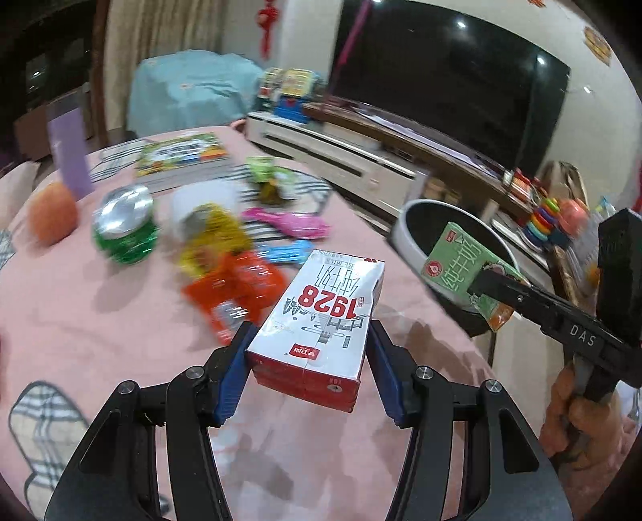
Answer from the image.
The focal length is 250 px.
[request] How far into the scene is the red-and-white carton at 322,316, counting from the camera?
[reply] 110 millimetres.
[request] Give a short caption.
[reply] A black gripper holds a small box above a cluttered table in a living room.
[request] The red-and-white carton at 322,316 to the surface at 225,122, how far?
[reply] 1703 millimetres.
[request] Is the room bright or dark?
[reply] Bright
[request] Along the viewing direction, how far away is the point at 124,228?
[reply] 171 millimetres.
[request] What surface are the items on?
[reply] They are on a table covered with a pink cloth that has plaid patches.
